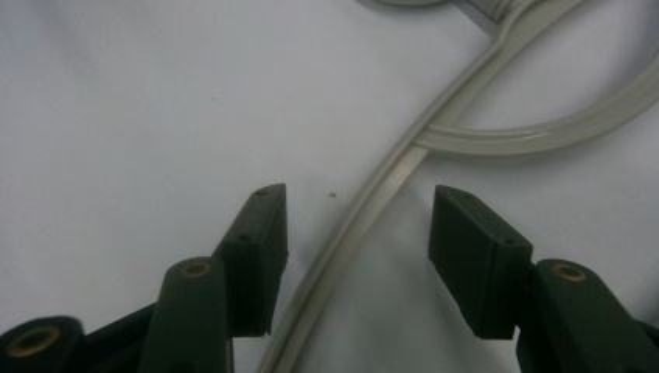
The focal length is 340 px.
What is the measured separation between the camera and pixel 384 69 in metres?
0.131

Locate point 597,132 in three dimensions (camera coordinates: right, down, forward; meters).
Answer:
(0.087, -0.017, 0.109)

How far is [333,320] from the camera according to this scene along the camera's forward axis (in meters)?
0.113

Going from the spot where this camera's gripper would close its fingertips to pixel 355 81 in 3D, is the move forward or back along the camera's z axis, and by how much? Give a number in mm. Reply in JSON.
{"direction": "forward", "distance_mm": 19}

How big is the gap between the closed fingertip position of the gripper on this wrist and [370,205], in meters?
0.008

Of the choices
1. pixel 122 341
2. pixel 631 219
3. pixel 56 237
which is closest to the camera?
pixel 122 341

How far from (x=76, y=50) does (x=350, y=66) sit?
0.122 m

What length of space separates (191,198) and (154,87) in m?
0.052

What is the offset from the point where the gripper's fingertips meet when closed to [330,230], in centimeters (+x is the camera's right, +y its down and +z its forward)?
(-0.8, 0.9, 0.7)

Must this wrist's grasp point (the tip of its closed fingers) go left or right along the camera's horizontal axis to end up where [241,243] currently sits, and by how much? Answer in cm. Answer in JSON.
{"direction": "left", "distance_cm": 2.7}

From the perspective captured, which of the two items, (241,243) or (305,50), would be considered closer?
(241,243)

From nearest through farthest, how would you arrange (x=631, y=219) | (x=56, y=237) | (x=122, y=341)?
1. (x=122, y=341)
2. (x=631, y=219)
3. (x=56, y=237)

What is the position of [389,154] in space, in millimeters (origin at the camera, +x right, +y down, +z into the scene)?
(21, -11, 118)

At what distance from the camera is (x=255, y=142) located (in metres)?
0.130

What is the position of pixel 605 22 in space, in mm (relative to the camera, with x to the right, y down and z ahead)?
(103, -61, 125)

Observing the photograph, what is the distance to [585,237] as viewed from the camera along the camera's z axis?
110mm

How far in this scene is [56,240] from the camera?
0.130 m

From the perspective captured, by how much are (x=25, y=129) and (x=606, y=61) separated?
23.1 centimetres

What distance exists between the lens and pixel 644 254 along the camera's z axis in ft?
0.349

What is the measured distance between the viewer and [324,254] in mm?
114

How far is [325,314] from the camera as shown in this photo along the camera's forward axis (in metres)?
0.114

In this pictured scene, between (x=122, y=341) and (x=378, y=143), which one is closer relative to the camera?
(x=122, y=341)

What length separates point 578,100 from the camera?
0.120m

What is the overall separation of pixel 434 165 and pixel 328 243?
4.6 cm

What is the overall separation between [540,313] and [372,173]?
0.227ft

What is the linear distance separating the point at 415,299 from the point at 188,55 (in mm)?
131
